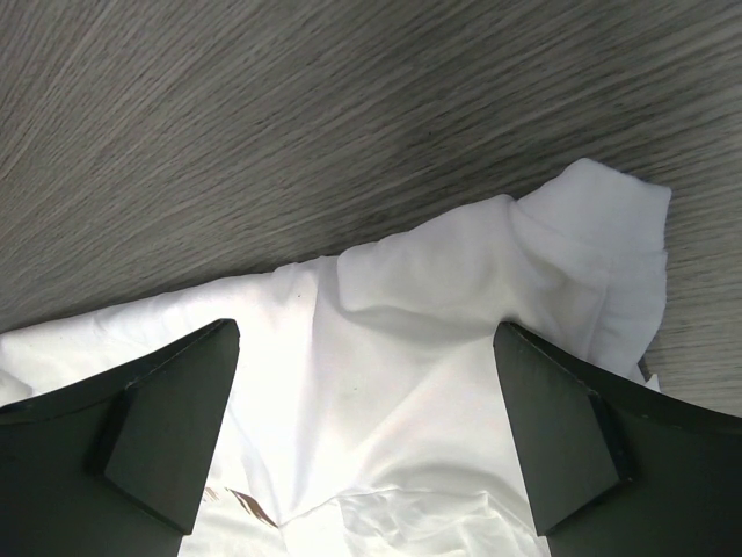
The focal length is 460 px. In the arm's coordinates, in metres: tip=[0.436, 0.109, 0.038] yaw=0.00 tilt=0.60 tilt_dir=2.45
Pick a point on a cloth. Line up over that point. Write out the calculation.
Cloth: at (366, 438)
Going straight down, the gripper lands at: (385, 310)
Error right in the picture ≈ -0.007 m
Error up in the picture ≈ -0.067 m
Picture right, in the arm's axes = (cos(yaw), sin(yaw)) = (cos(0.00), sin(0.00)) = (1.000, 0.000)
Picture up, in the arm's axes = (-sin(yaw), cos(yaw)) = (0.000, 1.000)
Move = error right × picture right + error up × picture up = -0.007 × (1.000, 0.000) + (-0.067) × (0.000, 1.000) = (-0.007, -0.067) m
New position = tip + move = (0.436, 0.109) + (-0.007, -0.067) = (0.429, 0.042) m
Distance to move = √((-0.007)² + (-0.067)²) = 0.067 m
Lined up before the move (within 0.02 m)? 0.067 ≥ 0.02, so no
